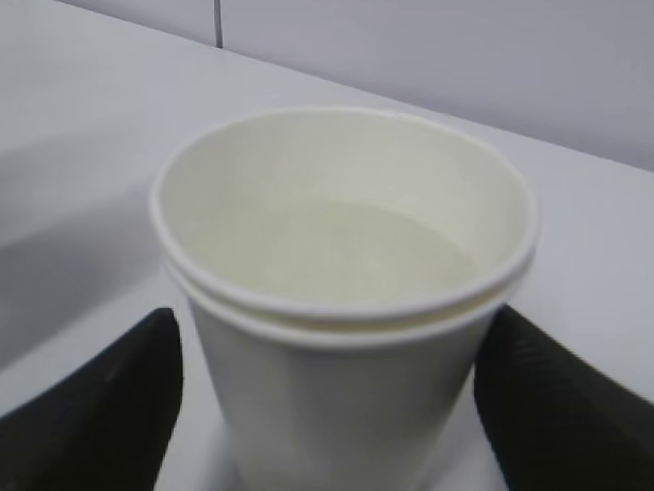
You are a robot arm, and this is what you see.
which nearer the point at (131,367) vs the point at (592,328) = point at (131,367)
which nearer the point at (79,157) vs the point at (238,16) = point at (79,157)
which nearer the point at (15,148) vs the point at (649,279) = point at (649,279)
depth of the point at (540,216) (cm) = 24.5
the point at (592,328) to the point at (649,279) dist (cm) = 4.6
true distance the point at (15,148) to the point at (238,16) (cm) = 23.5
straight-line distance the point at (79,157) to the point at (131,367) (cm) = 23.5
